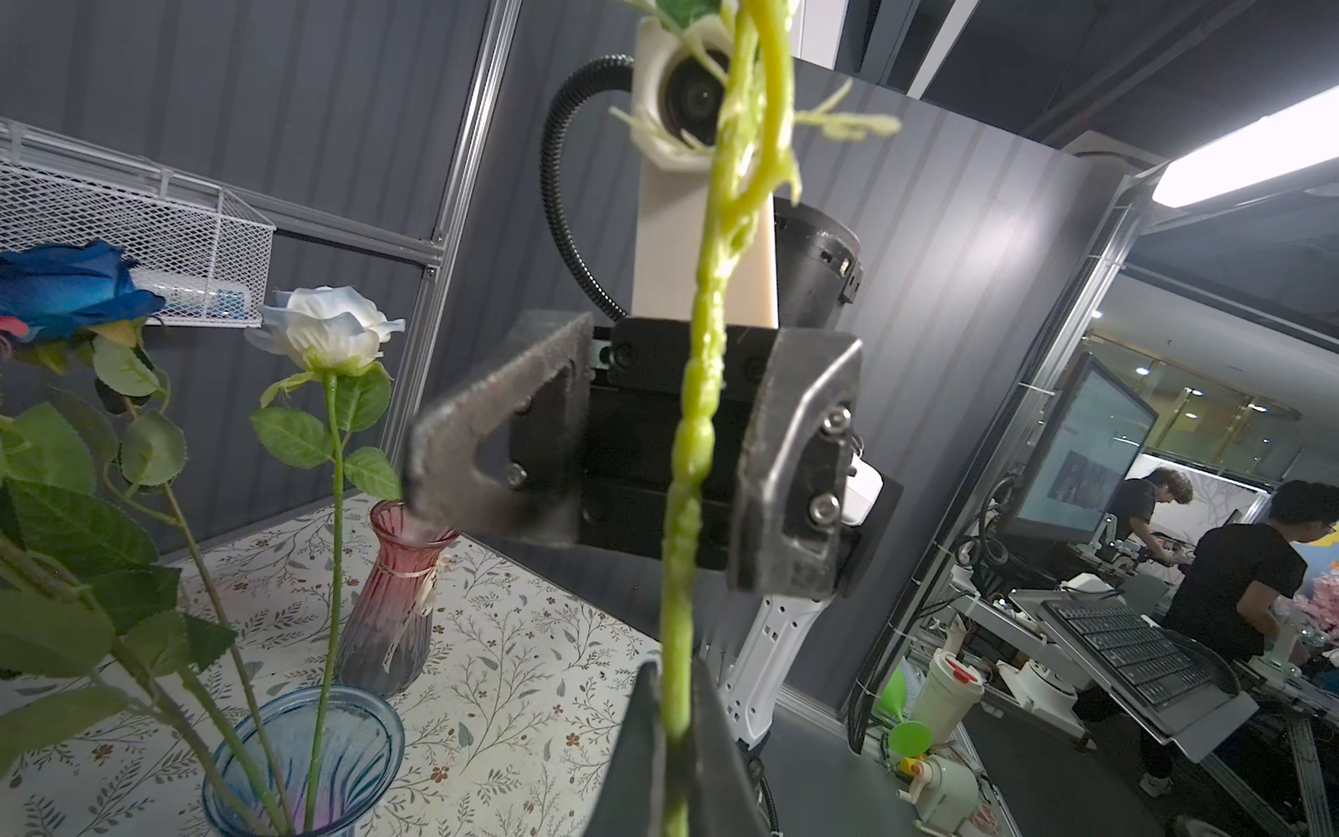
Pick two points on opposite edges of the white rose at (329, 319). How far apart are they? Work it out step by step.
Real span ≈ 5.9 cm
Edges: (306, 370), (345, 287)
Apparent span = √((345 − 306)² + (370 − 287)²) = 92 px
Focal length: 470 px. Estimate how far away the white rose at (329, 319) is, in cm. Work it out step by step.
Distance = focal length × real span ÷ apparent span = 470 × 5.9 ÷ 92 = 30.1 cm
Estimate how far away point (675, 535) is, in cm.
7.5
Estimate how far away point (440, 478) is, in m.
0.083
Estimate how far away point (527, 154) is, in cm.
83.9
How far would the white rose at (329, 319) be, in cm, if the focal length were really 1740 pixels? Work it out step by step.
Distance = focal length × real span ÷ apparent span = 1740 × 5.9 ÷ 92 = 111.6 cm
